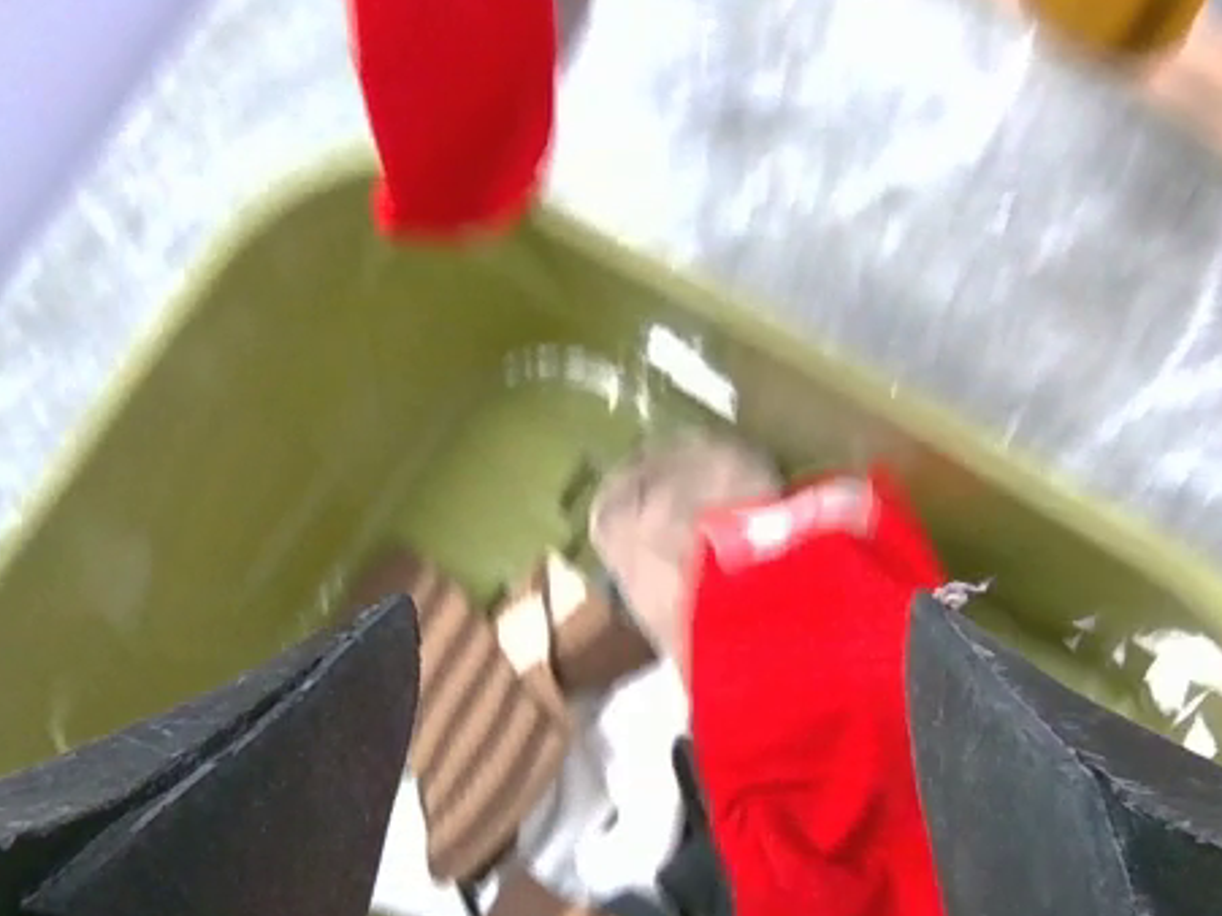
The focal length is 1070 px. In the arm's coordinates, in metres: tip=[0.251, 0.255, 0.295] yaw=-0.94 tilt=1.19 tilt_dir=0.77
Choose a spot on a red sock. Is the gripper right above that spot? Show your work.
Red sock: at (451, 36)
Going straight down, the gripper lands at: (929, 742)
Offset right in the picture ≈ -0.088 m
Offset up in the picture ≈ 0.173 m
Picture right, in the arm's axes = (cos(yaw), sin(yaw)) = (cos(-0.94), sin(-0.94)) = (0.590, -0.808)
Picture up, in the arm's axes = (-sin(yaw), cos(yaw)) = (0.808, 0.590)
Move = offset right × picture right + offset up × picture up = -0.088 × (0.590, -0.808) + 0.173 × (0.808, 0.590) = (0.088, 0.173) m
Goal = tip + move = (0.251, 0.255) + (0.088, 0.173) = (0.339, 0.428) m
Length of the move = √(0.088² + 0.173²) = 0.194 m
Lined up (within 0.02 m)? 0.194 ≥ 0.02, so no
